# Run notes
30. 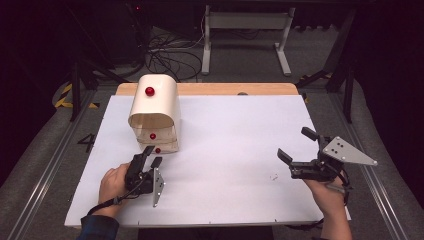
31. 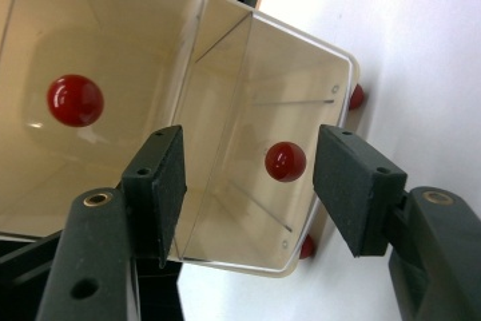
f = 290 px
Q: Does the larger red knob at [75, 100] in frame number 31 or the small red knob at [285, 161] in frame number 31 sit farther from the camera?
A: Comparing how far the larger red knob at [75, 100] in frame number 31 and the small red knob at [285, 161] in frame number 31 are from the camera, the farther is the small red knob.
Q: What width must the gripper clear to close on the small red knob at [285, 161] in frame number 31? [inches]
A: Edge to edge, the small red knob at [285, 161] in frame number 31 spans 0.7 inches.
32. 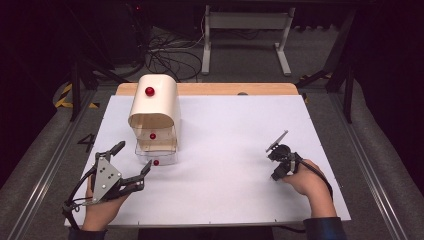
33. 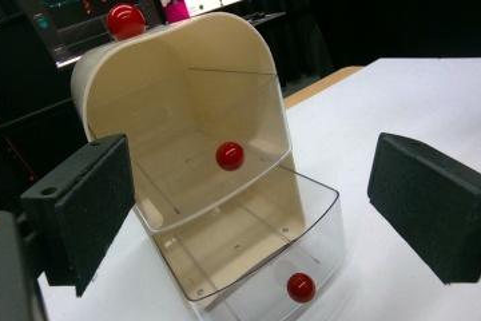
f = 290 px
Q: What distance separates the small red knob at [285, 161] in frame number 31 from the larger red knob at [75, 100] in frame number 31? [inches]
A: distance from the small red knob at [285, 161] in frame number 31 to the larger red knob at [75, 100] in frame number 31 is roughly 3.1 inches
